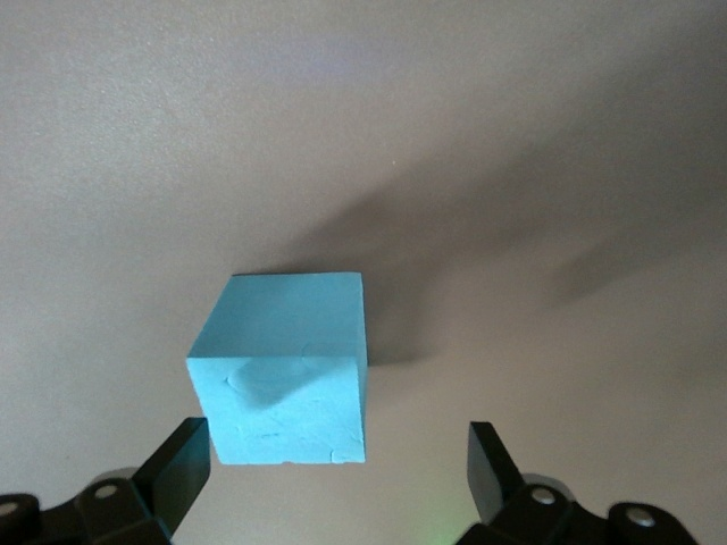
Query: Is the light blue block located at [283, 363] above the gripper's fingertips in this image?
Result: Yes.
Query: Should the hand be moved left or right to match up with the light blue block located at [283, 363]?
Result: Looks like left.
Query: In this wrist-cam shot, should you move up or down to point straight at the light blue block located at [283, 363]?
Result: Up, in the image.
